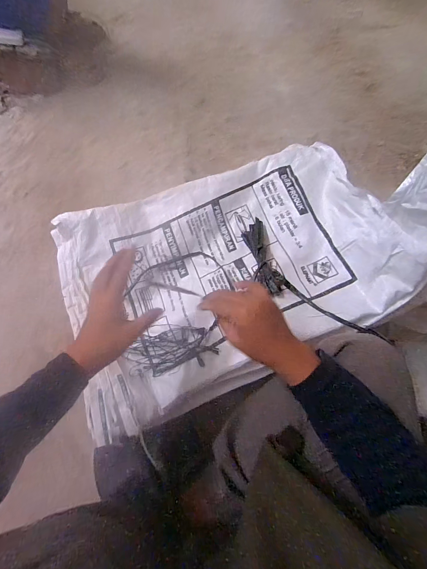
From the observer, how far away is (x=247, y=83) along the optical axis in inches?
37.20

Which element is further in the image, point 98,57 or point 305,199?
point 98,57

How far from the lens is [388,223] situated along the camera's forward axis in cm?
46.2

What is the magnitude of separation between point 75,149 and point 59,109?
8.01 inches

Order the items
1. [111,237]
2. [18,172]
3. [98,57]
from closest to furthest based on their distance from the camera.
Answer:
1. [111,237]
2. [18,172]
3. [98,57]

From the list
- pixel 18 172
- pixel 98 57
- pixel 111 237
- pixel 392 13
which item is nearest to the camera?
pixel 111 237

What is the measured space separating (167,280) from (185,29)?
3.809ft

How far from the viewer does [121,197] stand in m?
0.80

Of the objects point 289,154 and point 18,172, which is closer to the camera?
point 289,154

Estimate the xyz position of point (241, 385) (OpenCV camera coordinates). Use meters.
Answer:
(0.047, 0.168, 0.469)

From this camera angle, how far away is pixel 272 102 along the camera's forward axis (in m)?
0.92

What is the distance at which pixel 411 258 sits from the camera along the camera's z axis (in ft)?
1.48

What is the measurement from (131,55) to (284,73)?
59.2 centimetres

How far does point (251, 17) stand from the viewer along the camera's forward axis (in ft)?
3.64

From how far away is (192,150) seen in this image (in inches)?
33.20

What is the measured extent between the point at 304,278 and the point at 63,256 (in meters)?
0.49

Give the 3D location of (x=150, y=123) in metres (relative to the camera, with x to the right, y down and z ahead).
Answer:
(-0.210, -0.539, 0.869)

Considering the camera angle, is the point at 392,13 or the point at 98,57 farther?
the point at 392,13

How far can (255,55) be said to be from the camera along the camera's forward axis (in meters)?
1.02

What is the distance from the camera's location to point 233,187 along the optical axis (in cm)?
59.5

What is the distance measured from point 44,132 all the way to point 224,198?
71.6 cm

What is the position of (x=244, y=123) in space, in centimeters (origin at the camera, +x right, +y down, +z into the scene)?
(10.4, -54.4, 88.8)

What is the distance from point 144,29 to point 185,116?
557 mm
